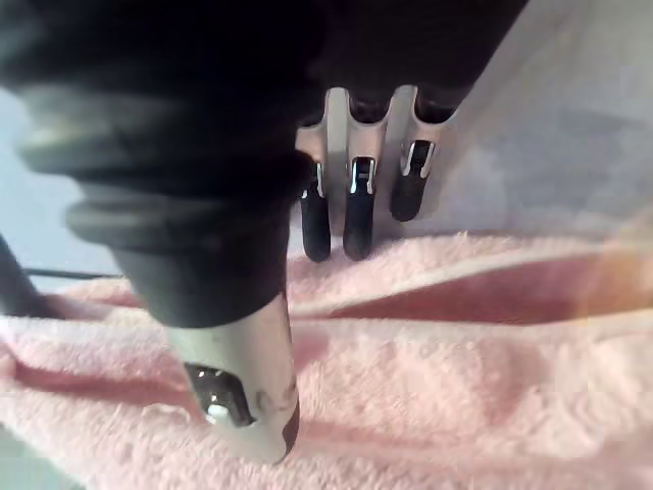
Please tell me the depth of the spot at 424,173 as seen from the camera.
12.4 cm
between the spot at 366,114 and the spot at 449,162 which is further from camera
the spot at 449,162
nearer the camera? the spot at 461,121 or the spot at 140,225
the spot at 140,225
